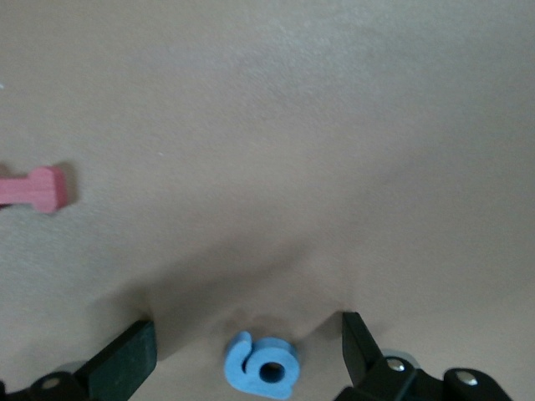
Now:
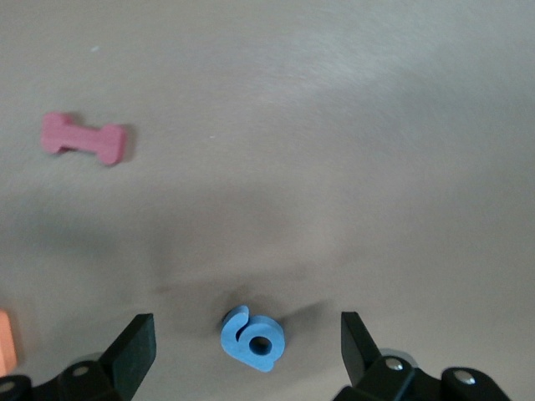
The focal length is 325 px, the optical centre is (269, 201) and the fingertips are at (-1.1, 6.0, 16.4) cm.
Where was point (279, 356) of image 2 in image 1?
[296, 378]
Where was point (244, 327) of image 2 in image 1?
[248, 356]
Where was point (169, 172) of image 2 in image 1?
[122, 204]
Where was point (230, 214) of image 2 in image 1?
[203, 235]
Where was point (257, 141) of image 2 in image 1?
[213, 146]
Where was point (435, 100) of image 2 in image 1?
[403, 54]
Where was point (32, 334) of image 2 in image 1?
out of view
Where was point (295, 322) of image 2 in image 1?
[306, 337]
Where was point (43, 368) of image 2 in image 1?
out of view
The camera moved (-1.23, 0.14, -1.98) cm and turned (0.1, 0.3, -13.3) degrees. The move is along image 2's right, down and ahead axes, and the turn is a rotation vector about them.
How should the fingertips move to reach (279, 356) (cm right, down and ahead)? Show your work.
Same point in image 1: (296, 378)
Lens distortion: small
Without the rotation = (296, 378) rotated by (-0.1, -0.3, 13.3) degrees = (253, 380)
Disparity in x = 253 - 279 = -26 px
Pixels from centre = 253 - 269 = -16 px
Depth = (focal length * move right - pixels from centre * move ahead) / disparity = (325 * (-1.23) - (-16) * (-1.98)) / (-26) = (-399.75 - 31.68) / (-26) = -431.43 / (-26) = 16.6 cm
Right of the camera = (x - centre x) * depth / focal length = (279 - 269) * 16.6 / 325 = 0.5 cm
Down from the camera = (y - centre y) * depth / focal length = (356 - 201) * 16.6 / 325 = 7.9 cm
From the fingertips = (right, down, depth) - fingertips = (0.5, 7.9, 16.6) - (-1.1, 6.0, 16.4) = (1.6, 1.9, 0.2) cm
Between the fingers? no
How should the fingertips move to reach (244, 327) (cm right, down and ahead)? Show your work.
Same point in image 1: (248, 356)
Lens distortion: small
Without the rotation = (248, 356) rotated by (-0.1, -0.3, 13.3) degrees = (211, 348)
Disparity in x = 211 - 244 = -33 px
Pixels from centre = 211 - 269 = -58 px
Depth = (focal length * move right - pixels from centre * move ahead) / disparity = (325 * (-1.23) - (-58) * (-1.98)) / (-33) = (-399.75 - 114.84) / (-33) = -514.59 / (-33) = 15.6 cm
Right of the camera = (x - centre x) * depth / focal length = (244 - 269) * 15.6 / 325 = -1.2 cm
Down from the camera = (y - centre y) * depth / focal length = (327 - 201) * 15.6 / 325 = 6.0 cm
From the fingertips = (right, down, depth) - fingertips = (-1.2, 6.0, 15.6) - (-1.1, 6.0, 16.4) = (-0.1, 0.0, -0.8) cm
Between the fingers? yes
